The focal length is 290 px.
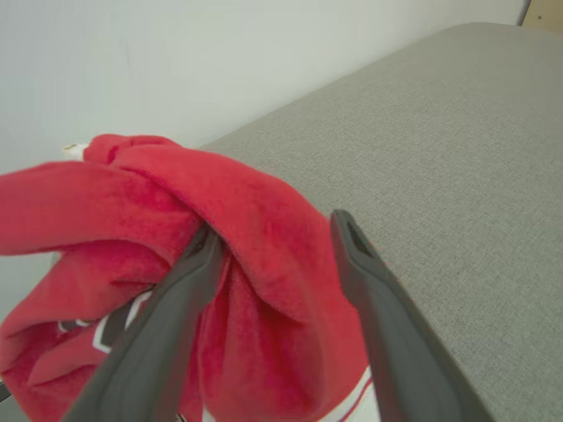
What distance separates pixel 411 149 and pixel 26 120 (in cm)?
43.5

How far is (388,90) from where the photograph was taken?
420 mm

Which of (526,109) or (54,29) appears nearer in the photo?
(54,29)

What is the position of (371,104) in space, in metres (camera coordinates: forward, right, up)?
(0.398, 0.119, 0.142)

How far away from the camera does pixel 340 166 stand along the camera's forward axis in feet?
1.04

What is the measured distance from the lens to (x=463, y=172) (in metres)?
0.31

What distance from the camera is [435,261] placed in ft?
0.79

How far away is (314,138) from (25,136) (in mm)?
339

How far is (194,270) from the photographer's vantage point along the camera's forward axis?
0.275ft

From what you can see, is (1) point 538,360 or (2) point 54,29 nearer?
(1) point 538,360

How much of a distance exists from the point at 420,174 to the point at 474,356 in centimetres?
17.4

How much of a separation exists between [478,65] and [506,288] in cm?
38.4

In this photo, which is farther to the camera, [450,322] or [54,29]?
[54,29]

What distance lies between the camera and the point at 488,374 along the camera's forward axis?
0.19 meters

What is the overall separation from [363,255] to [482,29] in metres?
0.68

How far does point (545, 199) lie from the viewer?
10.98 inches

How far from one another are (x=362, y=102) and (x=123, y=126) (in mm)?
325

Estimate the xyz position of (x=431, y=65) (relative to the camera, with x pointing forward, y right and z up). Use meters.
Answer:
(0.466, 0.233, 0.226)

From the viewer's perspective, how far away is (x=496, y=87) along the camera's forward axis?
1.353 feet

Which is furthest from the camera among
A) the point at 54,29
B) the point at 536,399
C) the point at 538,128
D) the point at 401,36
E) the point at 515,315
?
the point at 401,36

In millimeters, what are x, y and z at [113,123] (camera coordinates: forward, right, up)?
(376, -223, 116)

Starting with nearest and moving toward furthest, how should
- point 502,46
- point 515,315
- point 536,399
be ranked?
point 536,399 → point 515,315 → point 502,46

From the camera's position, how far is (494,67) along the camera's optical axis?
0.45 meters
